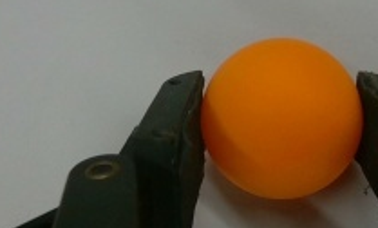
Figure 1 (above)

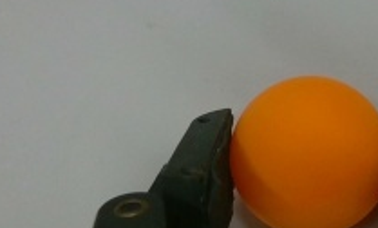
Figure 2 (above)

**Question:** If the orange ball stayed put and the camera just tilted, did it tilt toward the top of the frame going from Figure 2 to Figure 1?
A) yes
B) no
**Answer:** B

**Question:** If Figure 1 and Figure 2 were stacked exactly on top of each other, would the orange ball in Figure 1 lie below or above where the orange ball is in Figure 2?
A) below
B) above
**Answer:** B

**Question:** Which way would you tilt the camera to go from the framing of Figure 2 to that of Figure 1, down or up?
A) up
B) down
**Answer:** B

